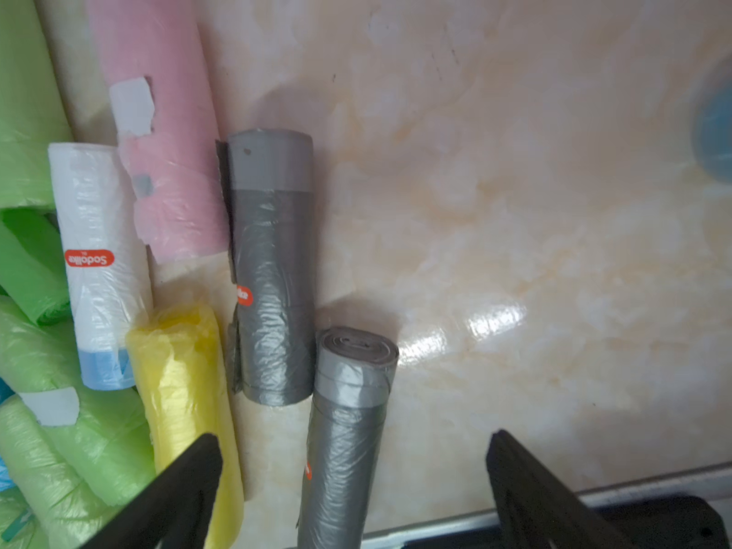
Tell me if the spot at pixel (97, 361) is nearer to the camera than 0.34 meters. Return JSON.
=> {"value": true}
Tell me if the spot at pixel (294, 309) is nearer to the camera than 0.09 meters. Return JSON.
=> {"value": false}
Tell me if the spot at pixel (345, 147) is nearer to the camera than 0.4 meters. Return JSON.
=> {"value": true}
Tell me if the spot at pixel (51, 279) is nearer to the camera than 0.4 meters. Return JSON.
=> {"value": true}
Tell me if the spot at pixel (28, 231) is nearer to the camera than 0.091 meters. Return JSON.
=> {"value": false}
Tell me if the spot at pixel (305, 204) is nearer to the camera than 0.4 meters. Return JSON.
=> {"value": true}
